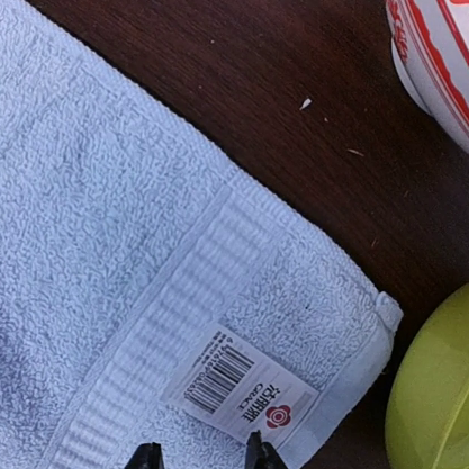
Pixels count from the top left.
1. left or right: which way does the round red-patterned white bowl at (462, 87) go to reach the towel at (45, 238)?
left
2. with the round red-patterned white bowl at (462, 87) as reference, is the towel at (45, 238) up or down in the image
down
3. Which way does the round red-patterned white bowl at (462, 87) need to move relative to the camera to reach the towel at (45, 238), farther or closer?
farther
